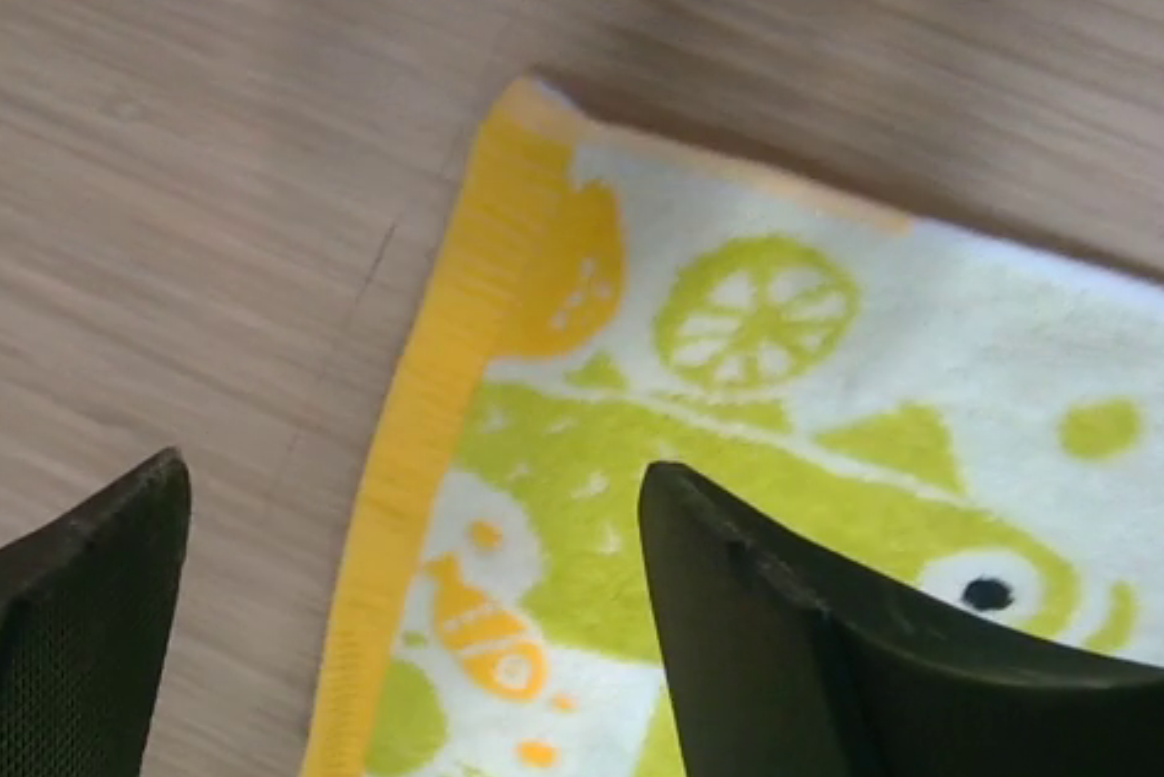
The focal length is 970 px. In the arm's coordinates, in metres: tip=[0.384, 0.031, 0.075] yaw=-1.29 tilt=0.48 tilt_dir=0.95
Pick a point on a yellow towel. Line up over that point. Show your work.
Yellow towel: pixel (947, 403)
Where the gripper would land: (514, 317)
Error right in the picture: about 0.084 m
Error up in the picture: about -0.004 m
Picture right, in the arm's axes = (cos(yaw), sin(yaw)) = (cos(-1.29), sin(-1.29)) = (0.277, -0.961)
Picture up, in the arm's axes = (-sin(yaw), cos(yaw)) = (0.961, 0.277)
Move = error right * picture right + error up * picture up = 0.084 * (0.277, -0.961) + (-0.004) * (0.961, 0.277) = (0.019, -0.082) m
Goal = tip + move = (0.384, 0.031) + (0.019, -0.082) = (0.403, -0.051) m
Length of the move = sqrt(0.019^2 + (-0.082)^2) = 0.084 m
Lined up already (within 0.02 m)? 0.084 >= 0.02, so no
